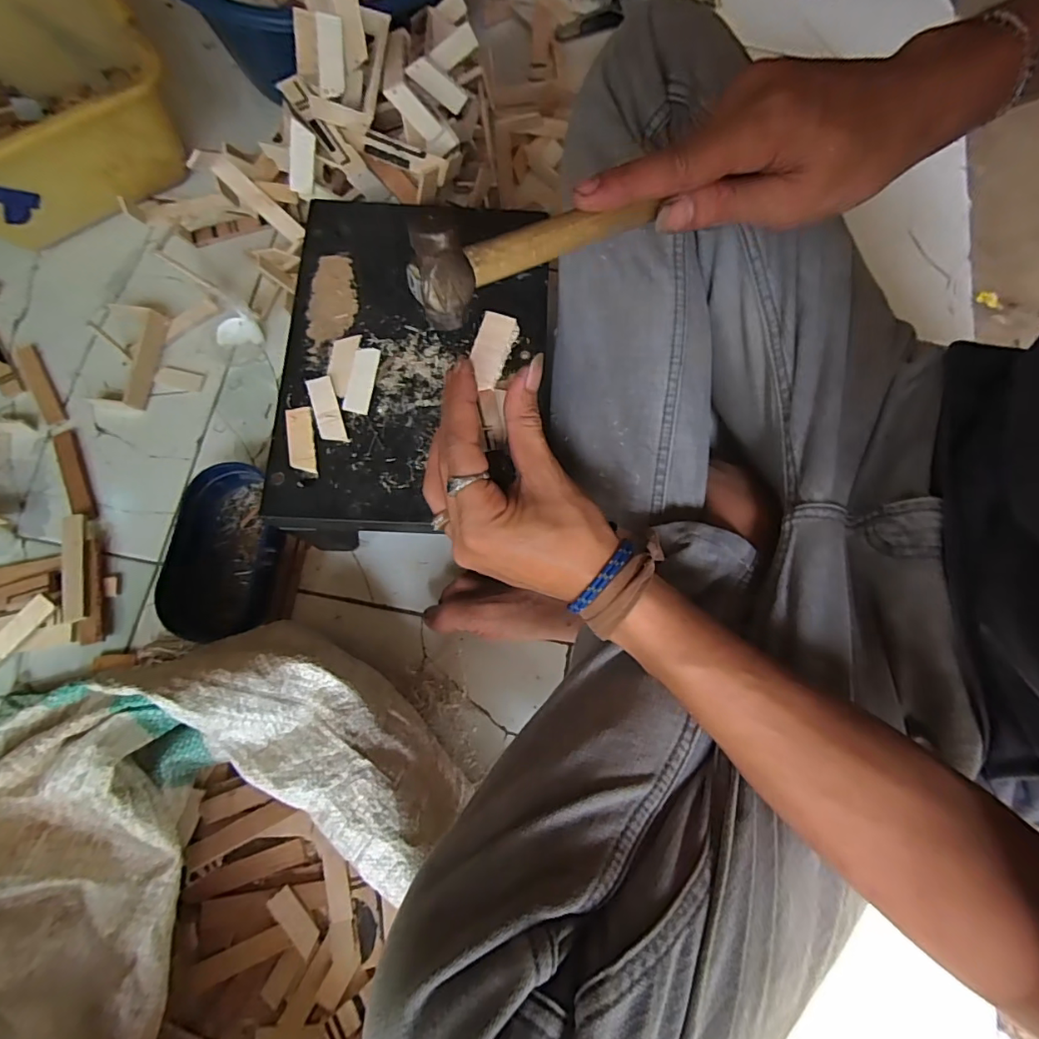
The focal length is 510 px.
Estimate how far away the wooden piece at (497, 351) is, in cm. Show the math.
Edge pixels: (509, 316), (479, 390)
Physical size ≈ 4.5 cm
Apparent size = √((509 - 479)² + (390 - 316)²) = 80 px
Distance from the camera = focal length · physical size / apparent size = 510 · 4.5 / 80 = 28.7 cm
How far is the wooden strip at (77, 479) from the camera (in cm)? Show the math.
Edge pixels: (62, 430), (86, 517)
Physical size ≈ 8.9 cm
Apparent size = √((86 - 62)² + (517 - 430)²) = 90 px
Distance from the camera = focal length · physical size / apparent size = 510 · 8.9 / 90 = 50.4 cm
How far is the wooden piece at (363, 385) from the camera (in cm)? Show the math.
Edge pixels: (371, 347), (353, 414)
Physical size ≈ 5.3 cm
Apparent size = √((371 - 353)² + (414 - 347)²) = 69 px
Distance from the camera = focal length · physical size / apparent size = 510 · 5.3 / 69 = 39.2 cm
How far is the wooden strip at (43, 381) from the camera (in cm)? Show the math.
Edge pixels: (20, 346), (58, 426)
Physical size ≈ 9.1 cm
Apparent size = √((58 - 20)² + (426 - 346)²) = 89 px
Distance from the camera = focal length · physical size / apparent size = 510 · 9.1 / 89 = 52.1 cm
